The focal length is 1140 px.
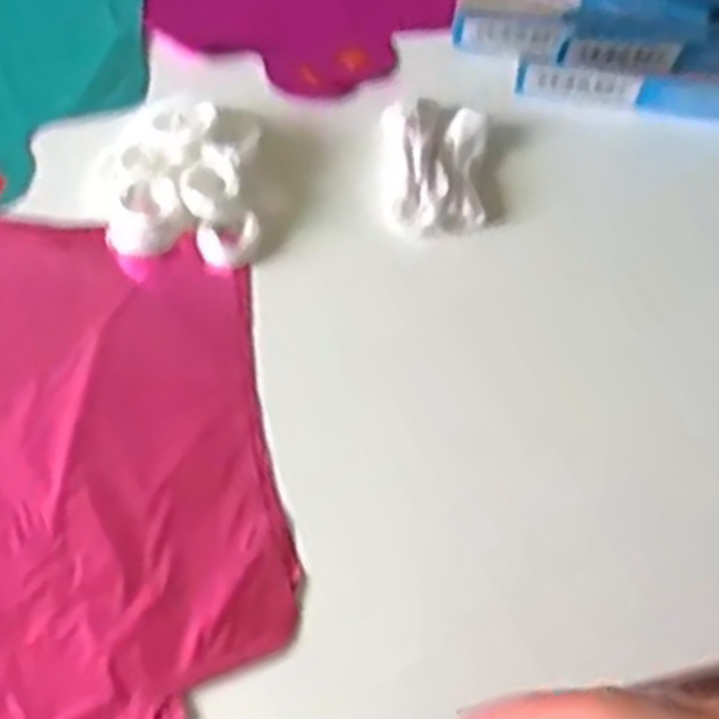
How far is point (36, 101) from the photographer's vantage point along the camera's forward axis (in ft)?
1.698

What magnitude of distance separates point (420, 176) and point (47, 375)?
17.2 centimetres

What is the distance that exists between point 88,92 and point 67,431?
178 millimetres

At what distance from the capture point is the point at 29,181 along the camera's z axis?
49.6cm

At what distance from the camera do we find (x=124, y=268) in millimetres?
472

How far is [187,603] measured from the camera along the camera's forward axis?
39.7cm

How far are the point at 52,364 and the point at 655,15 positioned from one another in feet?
1.019

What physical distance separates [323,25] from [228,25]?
0.166 ft

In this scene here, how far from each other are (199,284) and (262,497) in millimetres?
100

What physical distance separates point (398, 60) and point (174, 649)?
0.958ft

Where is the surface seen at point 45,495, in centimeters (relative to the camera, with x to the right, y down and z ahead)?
(-11.4, 4.9, 41.7)

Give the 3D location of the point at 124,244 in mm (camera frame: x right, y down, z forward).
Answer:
(-97, -47, 466)

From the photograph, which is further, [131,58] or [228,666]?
[131,58]

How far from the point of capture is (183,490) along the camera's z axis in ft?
1.372

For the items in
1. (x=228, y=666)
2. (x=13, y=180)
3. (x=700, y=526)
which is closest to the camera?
(x=228, y=666)

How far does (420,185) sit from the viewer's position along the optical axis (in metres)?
0.476

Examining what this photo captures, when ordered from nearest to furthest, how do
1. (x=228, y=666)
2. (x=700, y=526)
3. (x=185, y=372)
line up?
(x=228, y=666)
(x=185, y=372)
(x=700, y=526)

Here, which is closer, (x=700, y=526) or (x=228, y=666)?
(x=228, y=666)

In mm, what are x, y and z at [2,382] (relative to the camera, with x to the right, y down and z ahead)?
(-138, 9, 440)

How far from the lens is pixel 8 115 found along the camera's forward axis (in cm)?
51.4

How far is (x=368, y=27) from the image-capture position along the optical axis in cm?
54.3

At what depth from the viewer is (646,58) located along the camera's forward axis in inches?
20.30

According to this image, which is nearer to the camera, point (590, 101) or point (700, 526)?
point (590, 101)
